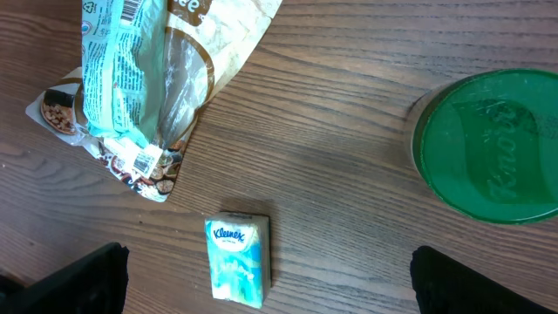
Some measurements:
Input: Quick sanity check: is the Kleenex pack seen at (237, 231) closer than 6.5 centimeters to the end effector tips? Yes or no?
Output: No.
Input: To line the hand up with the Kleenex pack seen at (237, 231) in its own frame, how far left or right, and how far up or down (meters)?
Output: Move 0.033 meters to the left and 0.082 meters down.
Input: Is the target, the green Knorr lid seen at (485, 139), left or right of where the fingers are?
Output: My answer: right.
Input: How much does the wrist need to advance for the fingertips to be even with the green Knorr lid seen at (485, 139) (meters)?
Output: Looks like 0.039 meters.
